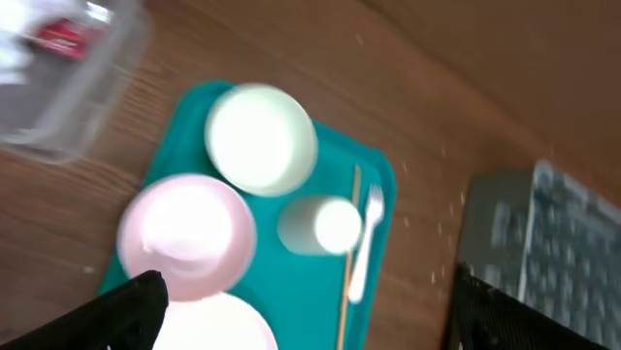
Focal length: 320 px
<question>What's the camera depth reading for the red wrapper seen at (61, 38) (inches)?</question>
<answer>11.3 in</answer>
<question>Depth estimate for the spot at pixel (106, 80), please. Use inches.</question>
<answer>12.7 in</answer>
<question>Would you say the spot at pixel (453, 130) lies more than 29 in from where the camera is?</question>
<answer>nope</answer>
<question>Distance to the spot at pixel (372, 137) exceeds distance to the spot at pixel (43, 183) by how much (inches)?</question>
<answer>6.7 in</answer>
